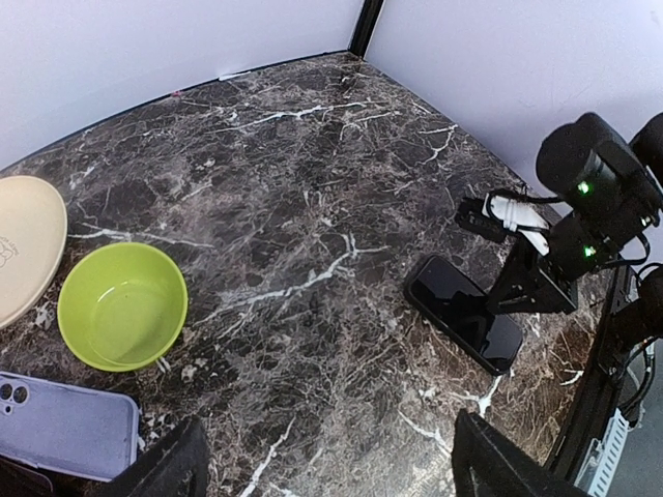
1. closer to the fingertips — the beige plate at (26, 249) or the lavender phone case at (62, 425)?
lavender phone case
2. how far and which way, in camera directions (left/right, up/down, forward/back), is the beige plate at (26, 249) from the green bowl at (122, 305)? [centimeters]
left 13.6 / up 5.1 / forward 0.5
